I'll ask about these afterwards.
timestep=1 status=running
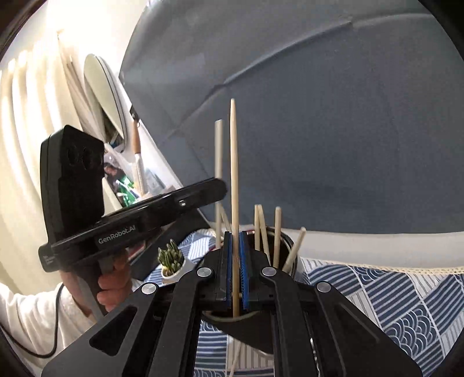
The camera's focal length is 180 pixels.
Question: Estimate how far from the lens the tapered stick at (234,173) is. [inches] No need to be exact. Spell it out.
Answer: six inches

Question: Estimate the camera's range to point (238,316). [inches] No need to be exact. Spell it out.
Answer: four inches

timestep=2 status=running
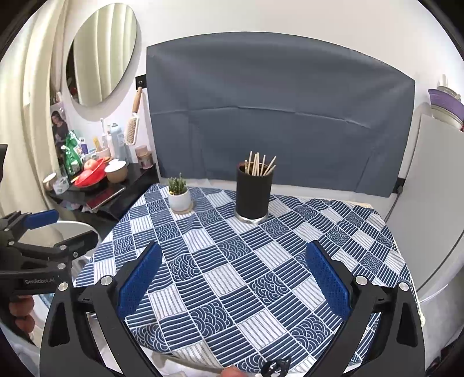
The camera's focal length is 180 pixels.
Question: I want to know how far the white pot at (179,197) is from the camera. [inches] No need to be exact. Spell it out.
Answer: twenty-two inches

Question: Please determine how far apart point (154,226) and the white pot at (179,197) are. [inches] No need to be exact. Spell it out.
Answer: five inches

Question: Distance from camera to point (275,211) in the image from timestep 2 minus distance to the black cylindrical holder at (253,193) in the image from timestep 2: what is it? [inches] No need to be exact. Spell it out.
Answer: four inches

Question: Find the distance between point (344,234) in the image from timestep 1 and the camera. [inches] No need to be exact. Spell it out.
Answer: eleven inches

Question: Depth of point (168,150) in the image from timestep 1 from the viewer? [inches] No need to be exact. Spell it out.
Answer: nineteen inches

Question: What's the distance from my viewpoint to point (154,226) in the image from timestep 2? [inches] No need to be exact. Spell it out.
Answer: twenty-one inches

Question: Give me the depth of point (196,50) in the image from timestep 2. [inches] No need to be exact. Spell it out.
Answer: nineteen inches

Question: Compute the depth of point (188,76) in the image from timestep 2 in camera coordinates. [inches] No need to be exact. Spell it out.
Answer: twenty-two inches

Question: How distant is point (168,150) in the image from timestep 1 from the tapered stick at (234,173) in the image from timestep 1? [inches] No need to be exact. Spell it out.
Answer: sixteen inches

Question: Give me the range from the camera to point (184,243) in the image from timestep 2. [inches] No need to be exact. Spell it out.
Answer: nineteen inches

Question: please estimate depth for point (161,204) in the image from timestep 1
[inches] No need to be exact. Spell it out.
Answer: four inches

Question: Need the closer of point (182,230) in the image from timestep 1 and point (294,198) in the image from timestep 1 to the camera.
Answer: point (294,198) in the image from timestep 1

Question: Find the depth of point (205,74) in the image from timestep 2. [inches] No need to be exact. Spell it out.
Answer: twenty-one inches

